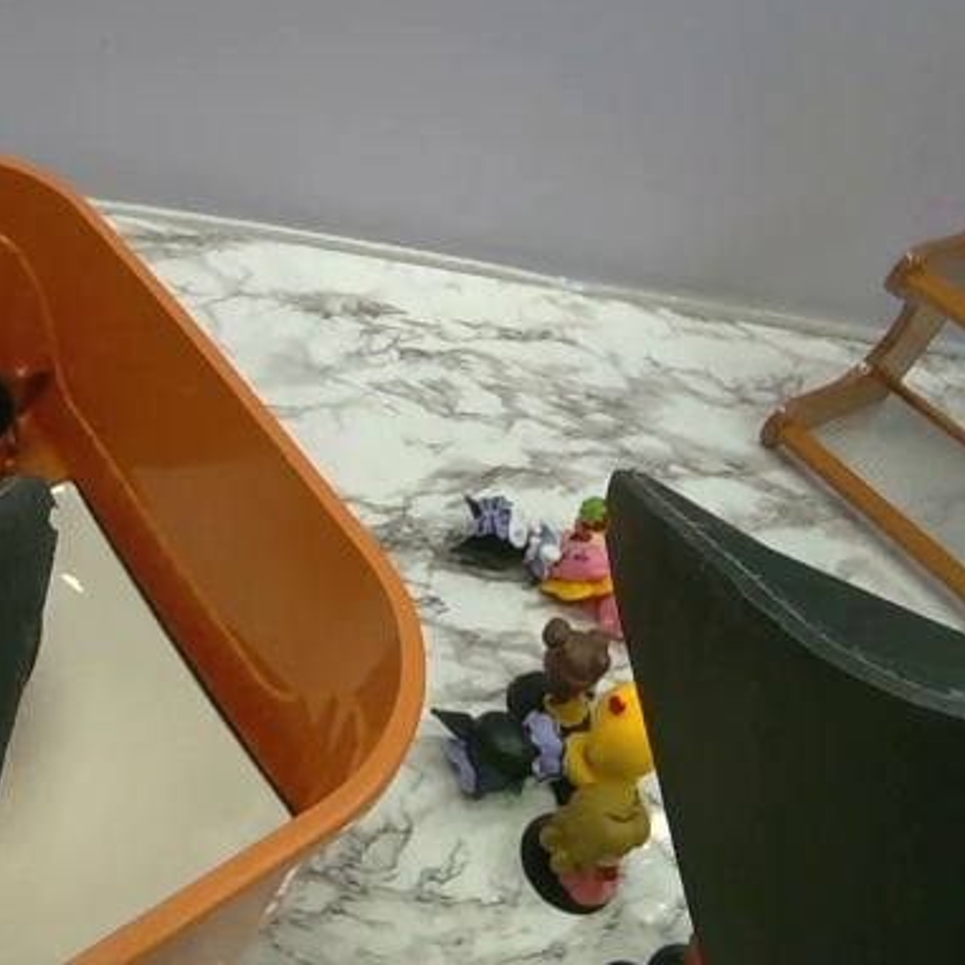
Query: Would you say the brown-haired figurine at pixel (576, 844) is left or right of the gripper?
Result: right
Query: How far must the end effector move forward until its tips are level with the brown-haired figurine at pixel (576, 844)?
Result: roughly 3.5 cm
